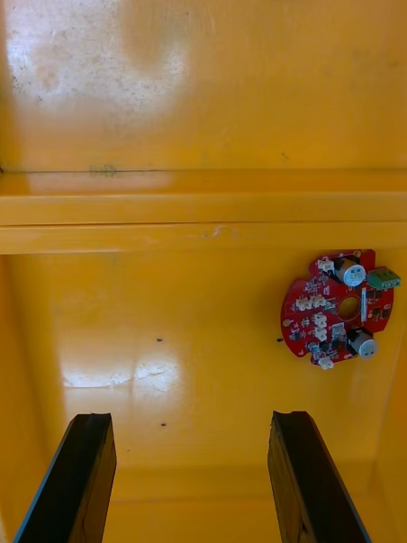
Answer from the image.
Could you tell me how far apart the spot at pixel [337, 396] and the bin at [167, 212] really are (cm)? Return JSON.
Answer: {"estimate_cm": 23.0}
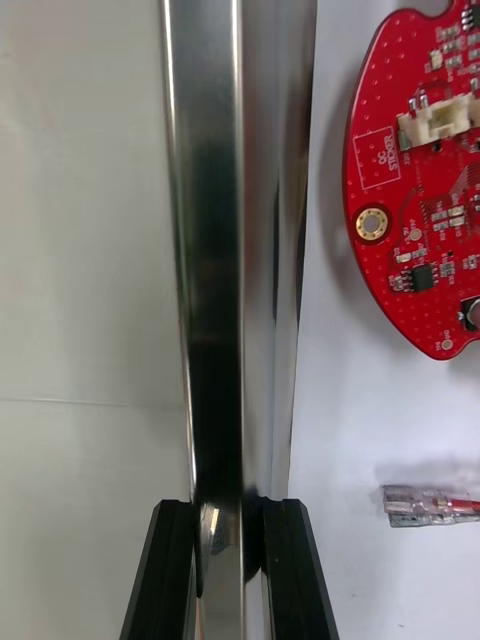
Could you tell me how far apart the spot at pixel [103, 491] and the spot at pixel [353, 531] really are (cm)? Return JSON.
Answer: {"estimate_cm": 14.6}
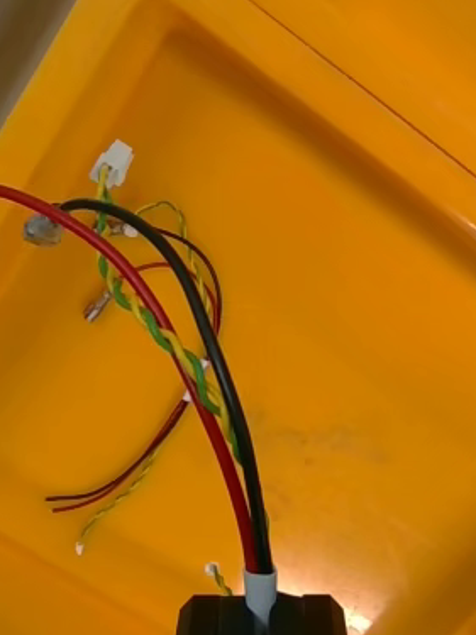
Could you tell me how far apart the yellow bin at [432, 309] and the spot at pixel [334, 564] really are (cm)? Return JSON.
Answer: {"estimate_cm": 15.0}
